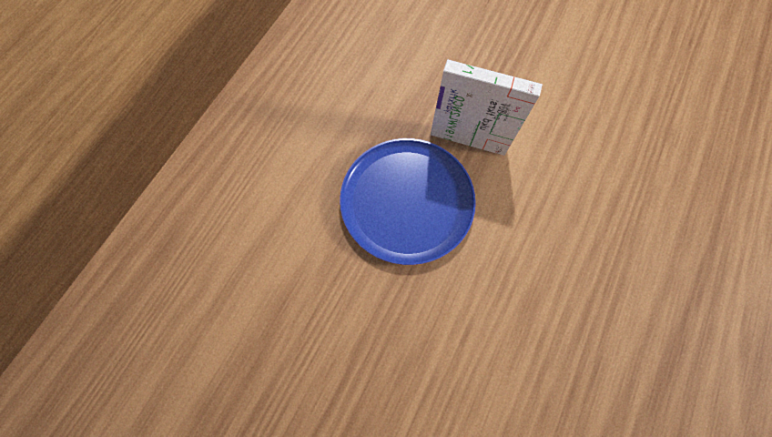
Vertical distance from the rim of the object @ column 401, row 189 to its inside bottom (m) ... 0.009
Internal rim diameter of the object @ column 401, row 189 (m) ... 0.159
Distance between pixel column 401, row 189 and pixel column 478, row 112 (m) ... 0.127
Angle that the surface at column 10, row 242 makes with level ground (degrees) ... 90
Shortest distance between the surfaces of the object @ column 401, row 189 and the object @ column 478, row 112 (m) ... 0.017
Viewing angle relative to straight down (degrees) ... 19
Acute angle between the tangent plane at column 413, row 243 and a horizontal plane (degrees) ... 0
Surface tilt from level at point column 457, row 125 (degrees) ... 90
